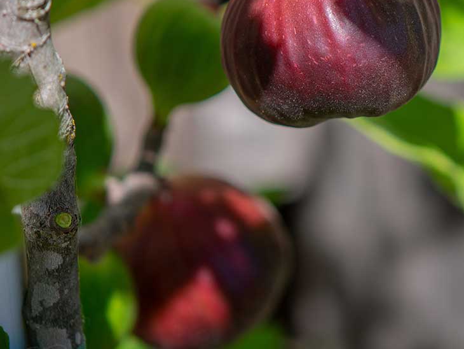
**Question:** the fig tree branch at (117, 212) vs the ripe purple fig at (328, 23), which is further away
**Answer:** fig tree branch

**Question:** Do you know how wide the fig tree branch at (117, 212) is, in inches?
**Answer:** 0.3

